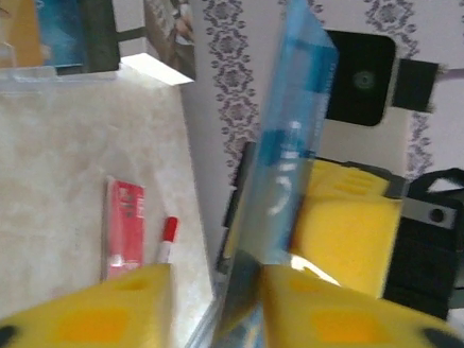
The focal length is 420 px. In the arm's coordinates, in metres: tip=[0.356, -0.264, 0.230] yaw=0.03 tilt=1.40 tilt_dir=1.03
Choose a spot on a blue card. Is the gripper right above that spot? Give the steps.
Blue card: pixel (290, 129)
Where the gripper would land: (217, 284)
Error right in the image ≈ -0.011 m, ignoring height (the point only appears right of the landing spot because of the viewpoint)
Error up in the image ≈ 0.030 m
Image right, in the arm's axes = (cos(yaw), sin(yaw)) = (cos(0.03), sin(0.03)) = (1.000, 0.030)
Image up, in the arm's axes = (-sin(yaw), cos(yaw)) = (-0.030, 1.000)
Move = error right × image right + error up × image up = -0.011 × (1.000, 0.030) + 0.030 × (-0.030, 1.000) = (-0.012, 0.030) m
Target = tip + move = (0.356, -0.264) + (-0.012, 0.030) = (0.344, -0.234) m
Distance to move = √((-0.012)² + 0.030²) = 0.032 m
Lined up (within 0.02 m)? 0.032 ≥ 0.02, so no
